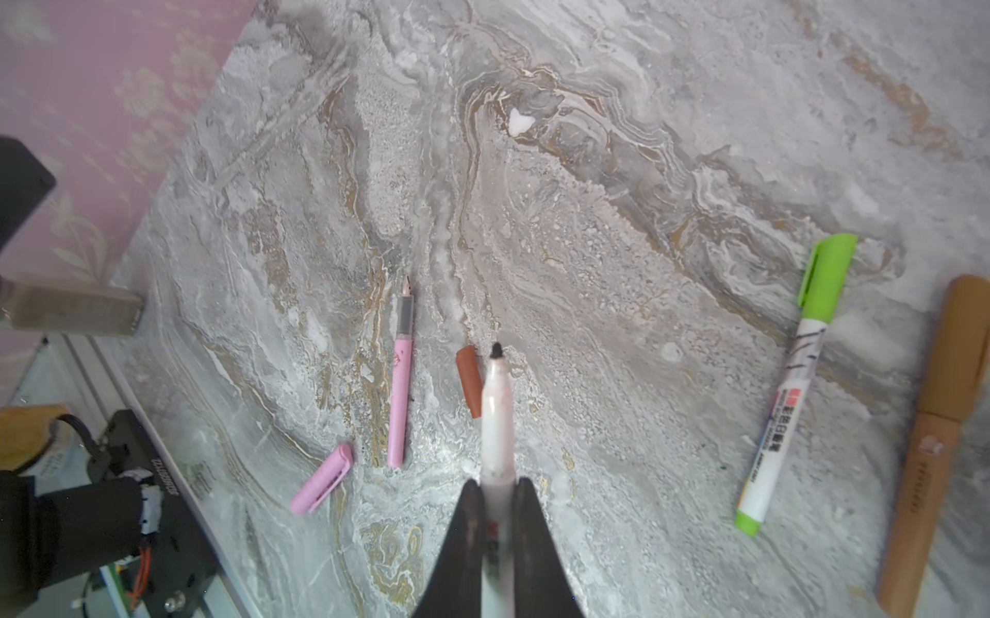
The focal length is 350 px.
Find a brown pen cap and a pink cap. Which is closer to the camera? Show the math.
Brown pen cap: pixel (469, 372), depth ≈ 22.5 cm
Pink cap: pixel (331, 470), depth ≈ 24.7 cm
Comparison: 22.5 < 24.7
Closer to the camera: brown pen cap
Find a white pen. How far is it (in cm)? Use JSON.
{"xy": [496, 393], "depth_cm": 9.1}
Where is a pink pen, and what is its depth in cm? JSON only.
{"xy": [403, 338], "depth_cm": 24.6}
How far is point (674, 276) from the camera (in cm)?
19.9
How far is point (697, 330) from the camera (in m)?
0.190
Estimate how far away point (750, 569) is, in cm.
16.7
